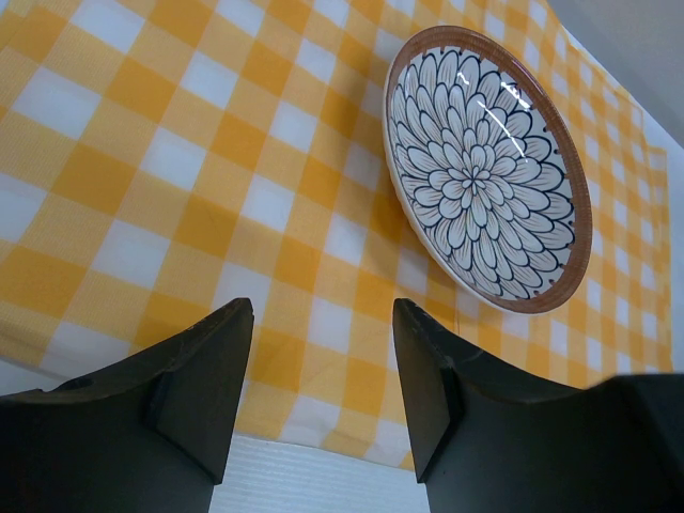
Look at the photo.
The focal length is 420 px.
Is it the plate at x=486, y=172 or the point at x=145, y=417 that's farther from the camera? Answer in a sentence.
The plate at x=486, y=172, it's more distant.
depth check: the point at x=202, y=258 vs the point at x=452, y=143, which is farther
Tell me briefly.
the point at x=452, y=143
Depth estimate for the point at x=562, y=15, please. A rough figure will do. Answer in a sentence.
I'd say 50 cm.
Find the distance between the plate at x=486, y=172 and the point at x=562, y=15. A rough figure will do. Answer in a sentence.
I get 34 cm.
